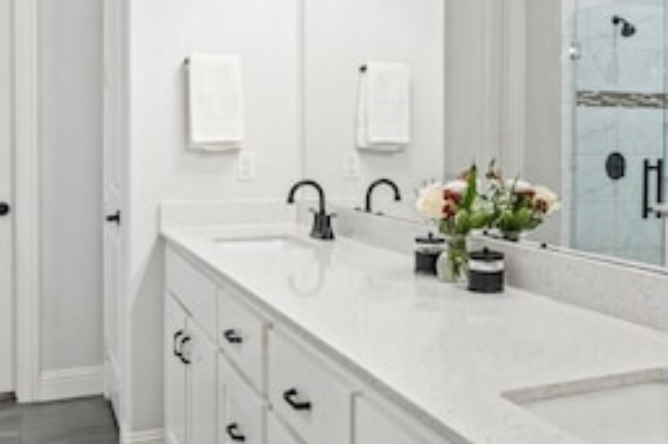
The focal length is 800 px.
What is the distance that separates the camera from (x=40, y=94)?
146 inches

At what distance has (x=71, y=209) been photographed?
150 inches

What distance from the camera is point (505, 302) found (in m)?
1.66

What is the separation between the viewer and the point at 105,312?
3.82m

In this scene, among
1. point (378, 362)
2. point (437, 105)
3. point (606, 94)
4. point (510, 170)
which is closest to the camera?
point (378, 362)

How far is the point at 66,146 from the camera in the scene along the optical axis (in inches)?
149

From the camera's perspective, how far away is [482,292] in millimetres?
1751

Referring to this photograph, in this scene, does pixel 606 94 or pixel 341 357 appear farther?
pixel 606 94

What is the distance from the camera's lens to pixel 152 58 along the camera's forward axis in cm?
294

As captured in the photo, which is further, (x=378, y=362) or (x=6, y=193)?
(x=6, y=193)

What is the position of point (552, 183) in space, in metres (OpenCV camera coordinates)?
(0.48, -0.09, 1.73)

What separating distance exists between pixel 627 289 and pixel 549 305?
0.19m

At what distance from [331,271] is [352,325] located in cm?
64

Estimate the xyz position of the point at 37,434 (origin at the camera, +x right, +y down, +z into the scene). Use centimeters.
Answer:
(-119, 85, 338)

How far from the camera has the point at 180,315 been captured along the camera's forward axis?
261 centimetres

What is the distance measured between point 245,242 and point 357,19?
0.85m

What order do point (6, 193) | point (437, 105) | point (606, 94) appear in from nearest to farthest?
1. point (606, 94)
2. point (437, 105)
3. point (6, 193)

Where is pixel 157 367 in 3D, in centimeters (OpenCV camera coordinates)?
(-66, 53, 310)

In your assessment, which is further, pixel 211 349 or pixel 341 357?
pixel 211 349

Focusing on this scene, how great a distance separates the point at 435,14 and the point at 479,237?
68 centimetres

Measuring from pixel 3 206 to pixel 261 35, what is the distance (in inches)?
59.6

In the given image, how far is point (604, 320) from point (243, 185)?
6.14ft

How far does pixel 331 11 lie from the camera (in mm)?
2868
